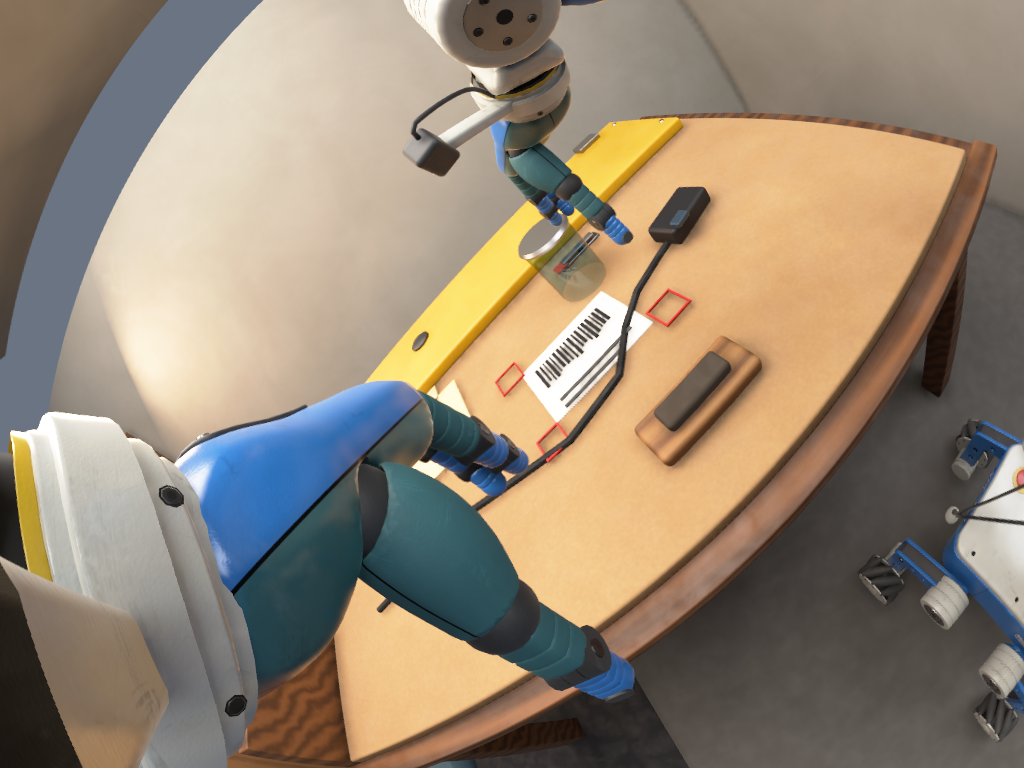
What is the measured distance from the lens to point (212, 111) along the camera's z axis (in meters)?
0.91

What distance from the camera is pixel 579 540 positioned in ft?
1.52

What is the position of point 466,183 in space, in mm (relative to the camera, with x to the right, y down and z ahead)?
(-160, -704, 1343)

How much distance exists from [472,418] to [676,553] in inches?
12.26

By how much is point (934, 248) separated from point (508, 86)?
1.733 feet

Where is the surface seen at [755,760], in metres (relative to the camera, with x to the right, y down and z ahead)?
(0.573, 0.887, 0.571)

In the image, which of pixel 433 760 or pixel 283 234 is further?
pixel 283 234

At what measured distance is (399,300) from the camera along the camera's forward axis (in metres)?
1.47

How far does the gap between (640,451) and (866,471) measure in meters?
0.83

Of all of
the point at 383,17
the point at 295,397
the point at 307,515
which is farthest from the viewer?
the point at 295,397

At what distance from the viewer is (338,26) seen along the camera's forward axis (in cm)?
92.0

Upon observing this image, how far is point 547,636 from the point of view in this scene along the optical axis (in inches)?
3.72

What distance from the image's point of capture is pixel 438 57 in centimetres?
108.5

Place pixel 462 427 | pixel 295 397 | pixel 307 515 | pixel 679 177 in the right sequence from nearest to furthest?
pixel 307 515 → pixel 462 427 → pixel 679 177 → pixel 295 397

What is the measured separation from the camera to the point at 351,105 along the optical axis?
108.1cm

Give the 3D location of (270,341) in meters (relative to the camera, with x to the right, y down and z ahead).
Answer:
(-0.896, -0.158, 1.366)

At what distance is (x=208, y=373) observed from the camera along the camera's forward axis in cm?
132.2

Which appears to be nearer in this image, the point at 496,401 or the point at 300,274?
the point at 496,401

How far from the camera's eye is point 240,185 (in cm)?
107.4

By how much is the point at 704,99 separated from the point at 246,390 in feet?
7.55

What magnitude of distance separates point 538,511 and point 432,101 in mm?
1317

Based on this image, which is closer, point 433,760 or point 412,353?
point 433,760

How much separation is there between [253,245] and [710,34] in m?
2.05
